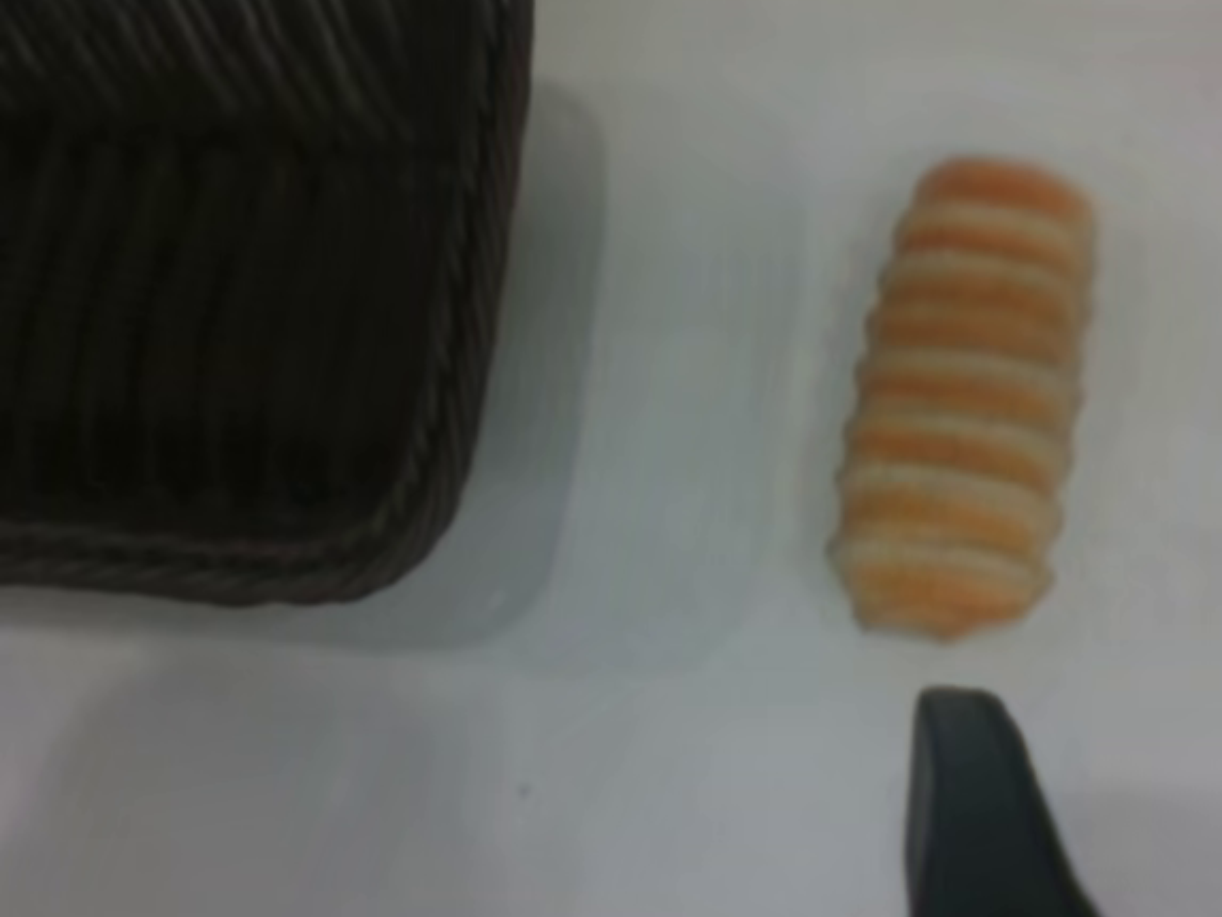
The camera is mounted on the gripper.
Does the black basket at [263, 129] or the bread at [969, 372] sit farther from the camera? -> the black basket
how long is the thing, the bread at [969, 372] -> 5.5 inches
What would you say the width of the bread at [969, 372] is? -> 2.4 inches
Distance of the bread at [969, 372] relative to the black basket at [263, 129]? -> 9.8 inches
